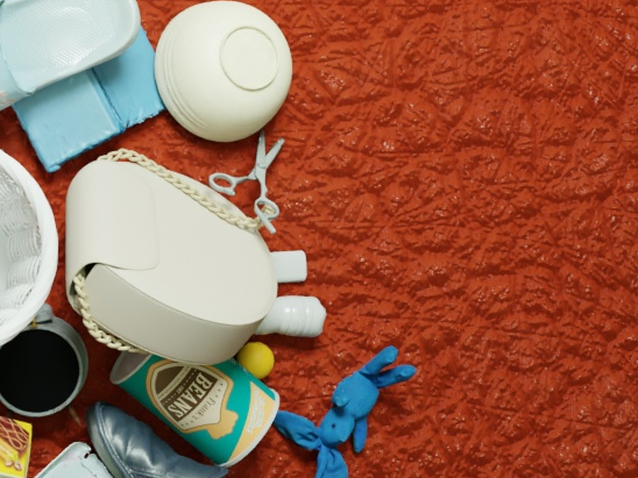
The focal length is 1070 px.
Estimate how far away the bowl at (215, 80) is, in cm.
110.7
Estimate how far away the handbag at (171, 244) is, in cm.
103.1
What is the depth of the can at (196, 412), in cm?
109.3
